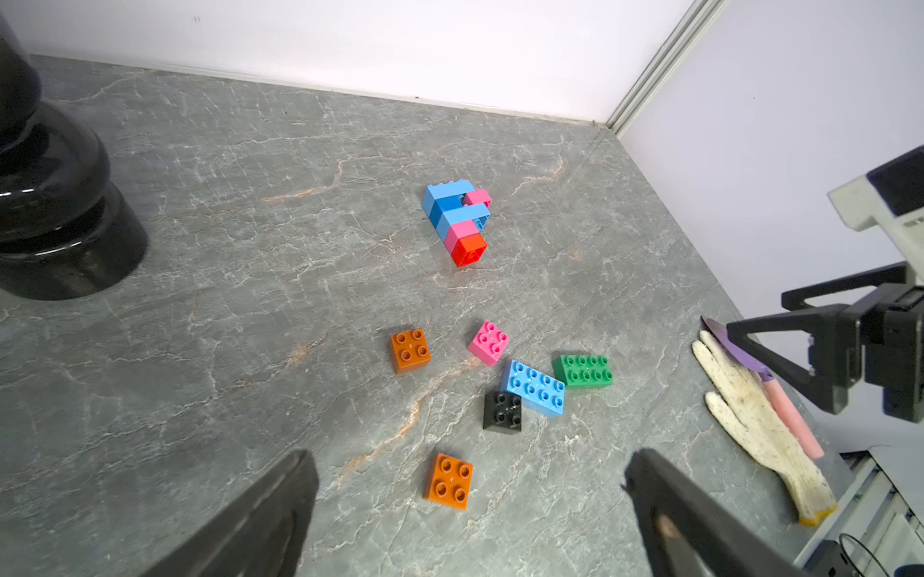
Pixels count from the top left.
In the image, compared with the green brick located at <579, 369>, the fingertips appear lower.
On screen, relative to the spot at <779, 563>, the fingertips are higher.
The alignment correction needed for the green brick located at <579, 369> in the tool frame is 12.7 cm to the right and 15.6 cm down.
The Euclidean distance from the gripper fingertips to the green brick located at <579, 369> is 29.9 cm.
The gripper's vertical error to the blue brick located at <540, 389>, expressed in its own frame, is 15.3 cm down.
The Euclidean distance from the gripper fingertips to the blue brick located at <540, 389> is 25.6 cm.
